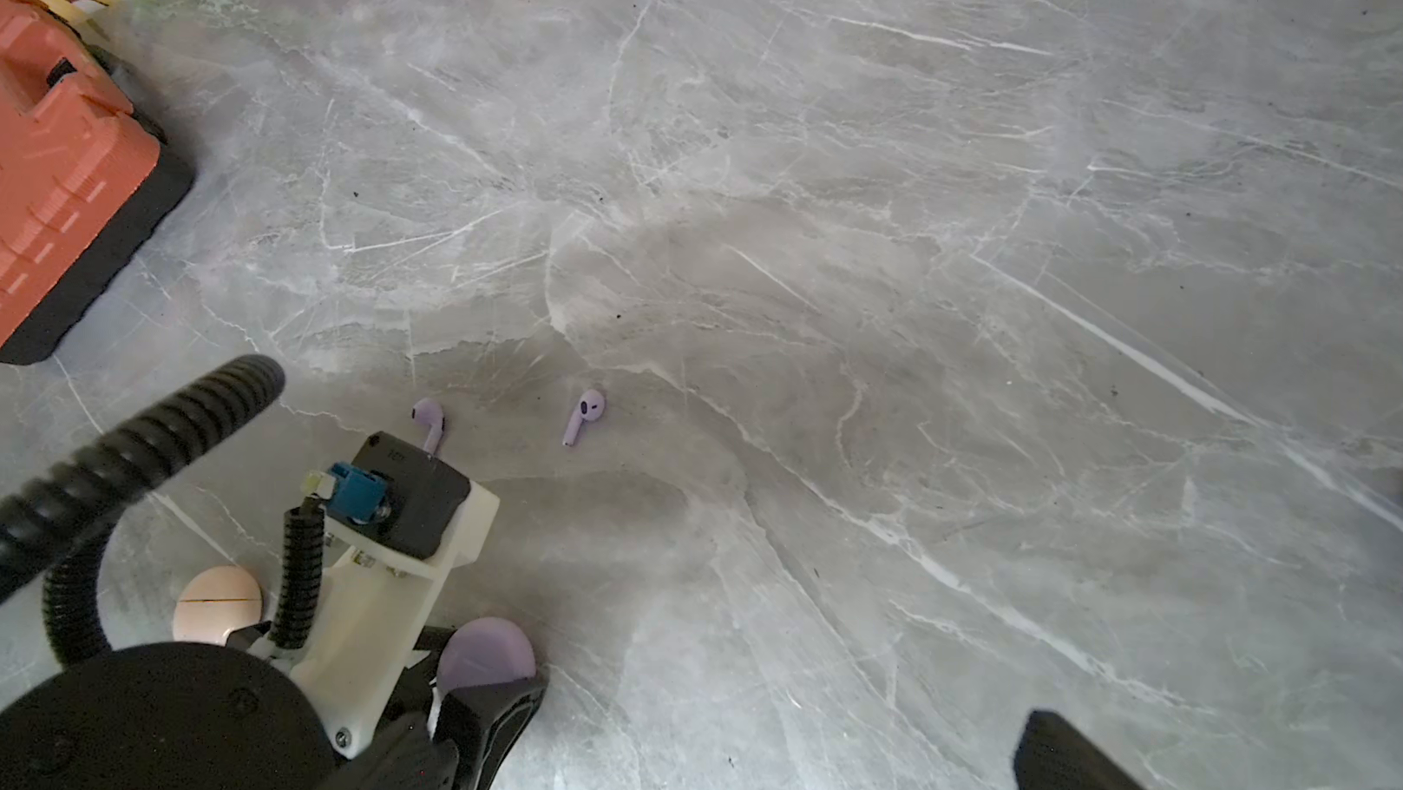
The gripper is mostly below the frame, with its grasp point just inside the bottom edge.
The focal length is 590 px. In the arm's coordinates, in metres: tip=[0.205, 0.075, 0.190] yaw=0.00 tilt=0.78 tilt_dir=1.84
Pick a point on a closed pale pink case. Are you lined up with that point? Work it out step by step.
Closed pale pink case: pixel (217, 605)
Where the gripper would land if lowered straight down: (822, 652)
Gap right in the picture ≈ -0.332 m
Gap up in the picture ≈ 0.017 m
Picture right, in the arm's axes = (cos(yaw), sin(yaw)) = (cos(0.00), sin(0.00)) = (1.000, 0.000)
Picture up, in the arm's axes = (-sin(yaw), cos(yaw)) = (0.000, 1.000)
Move = gap right × picture right + gap up × picture up = -0.332 × (1.000, 0.000) + 0.017 × (0.000, 1.000) = (-0.332, 0.017) m
Target = tip + move = (0.205, 0.075) + (-0.332, 0.017) = (-0.127, 0.092) m
Length of the move = √((-0.332)² + 0.017²) = 0.332 m
Lined up (within 0.02 m)? 0.332 ≥ 0.02, so no
